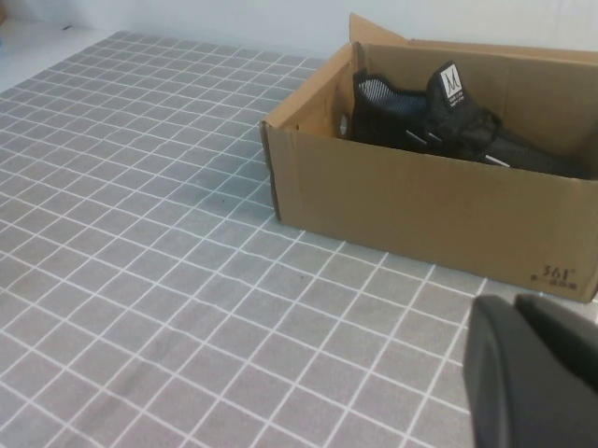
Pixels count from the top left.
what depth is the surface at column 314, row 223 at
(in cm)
60 centimeters
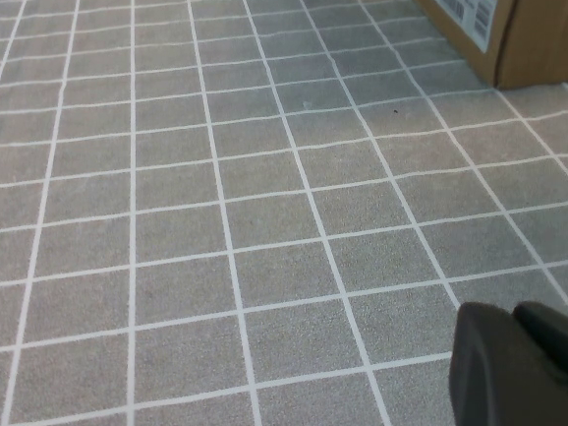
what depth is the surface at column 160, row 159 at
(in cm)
36 centimeters
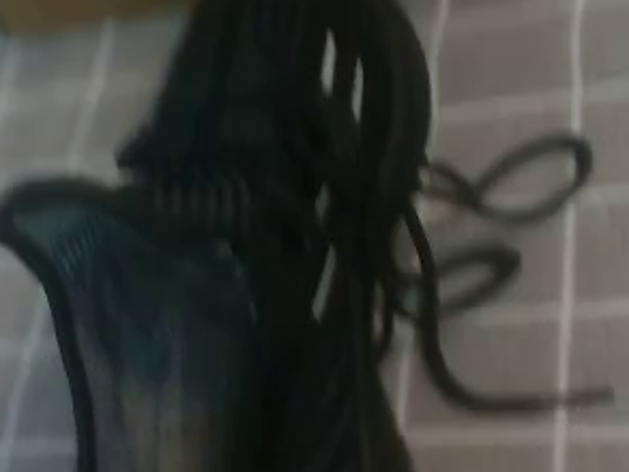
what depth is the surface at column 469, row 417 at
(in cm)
37 centimeters
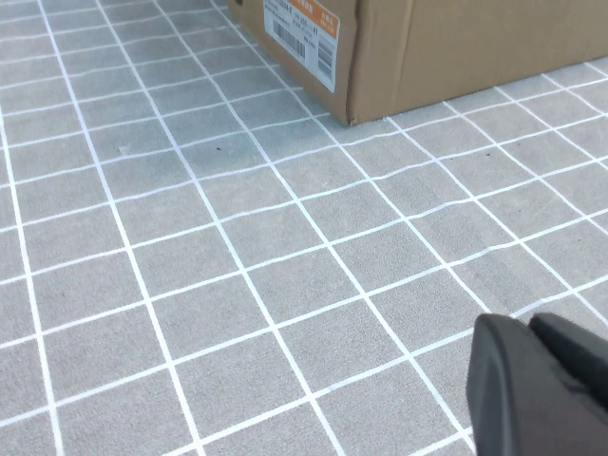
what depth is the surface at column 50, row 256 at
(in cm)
30 centimeters
